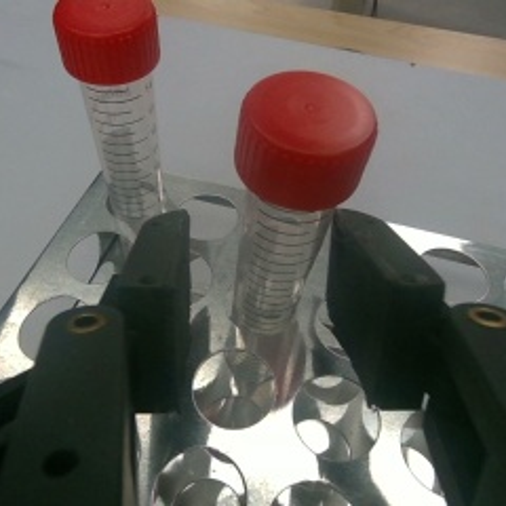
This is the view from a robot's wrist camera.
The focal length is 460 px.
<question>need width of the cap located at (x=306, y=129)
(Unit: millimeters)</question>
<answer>About 19 millimeters.</answer>
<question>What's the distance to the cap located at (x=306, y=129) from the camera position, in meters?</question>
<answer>About 0.065 meters.</answer>
